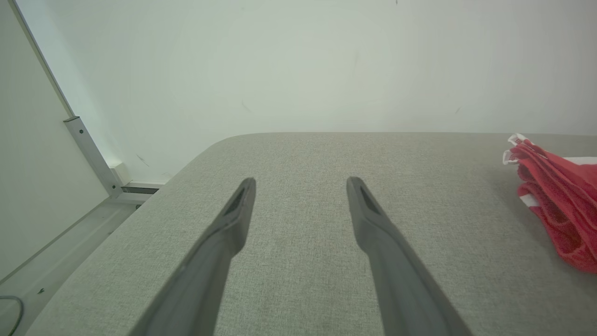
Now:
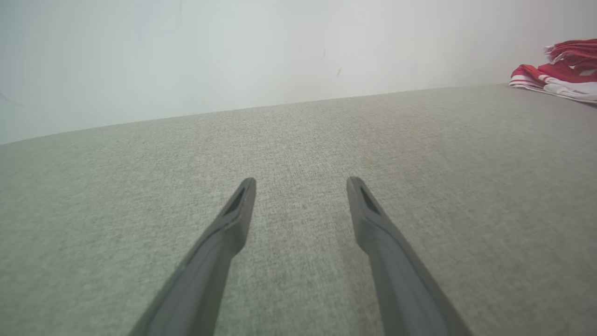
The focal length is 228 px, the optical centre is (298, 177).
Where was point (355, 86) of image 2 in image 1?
[472, 122]
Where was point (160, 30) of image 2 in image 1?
[340, 77]
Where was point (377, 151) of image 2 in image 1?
[481, 168]
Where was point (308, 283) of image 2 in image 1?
[444, 206]
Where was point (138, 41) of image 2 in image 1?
[325, 83]
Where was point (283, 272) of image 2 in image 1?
[433, 201]
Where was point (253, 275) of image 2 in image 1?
[422, 200]
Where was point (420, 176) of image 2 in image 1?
[504, 183]
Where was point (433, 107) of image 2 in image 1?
hidden
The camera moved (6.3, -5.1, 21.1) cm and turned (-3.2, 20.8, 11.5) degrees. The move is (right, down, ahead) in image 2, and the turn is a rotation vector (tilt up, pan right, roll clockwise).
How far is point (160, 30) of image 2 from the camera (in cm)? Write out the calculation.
In image 1: (340, 77)
Lens distortion: too large to triangulate
Depth by eye ~ 35.7 cm
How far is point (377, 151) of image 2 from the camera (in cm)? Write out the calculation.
In image 1: (481, 168)
Lens distortion: small
Corrected for the turn = (481, 168) rotated by (3.2, -20.8, -11.5) degrees = (368, 135)
Disparity in y = 135 - 151 = -16 px
Pixels from centre = 135 - 177 = -42 px
Depth = (focal length * move down - pixels from centre * move ahead) / disparity = (228 * (-5.1) - (-42) * 21.1) / (-16) = (-1162.8 - (-886.2)) / (-16) = -276.6 / (-16) = 17.3 cm
